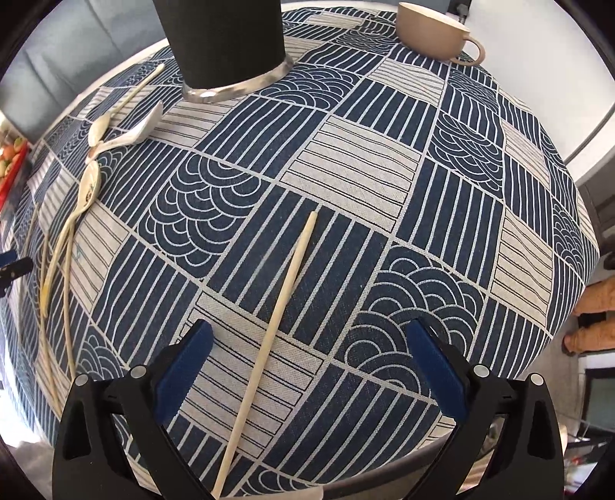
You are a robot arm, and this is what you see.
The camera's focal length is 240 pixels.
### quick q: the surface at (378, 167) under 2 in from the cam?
no

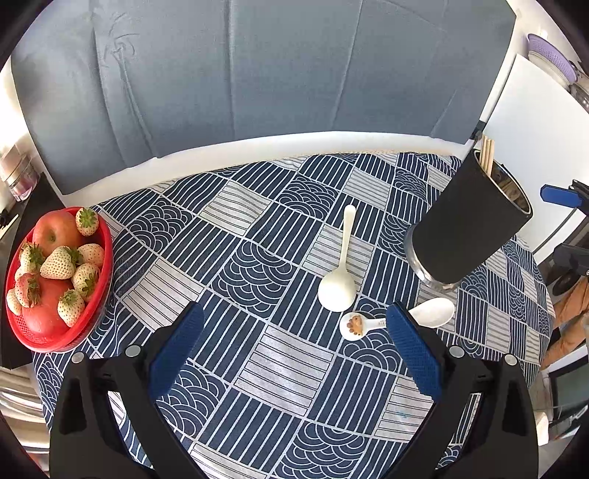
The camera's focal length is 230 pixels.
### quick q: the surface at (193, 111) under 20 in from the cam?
yes

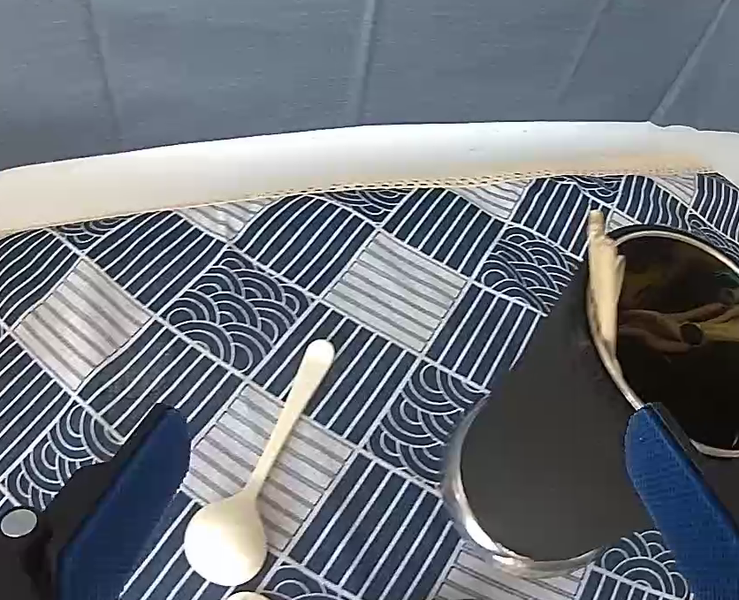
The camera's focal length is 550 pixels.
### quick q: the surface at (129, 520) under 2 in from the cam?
no

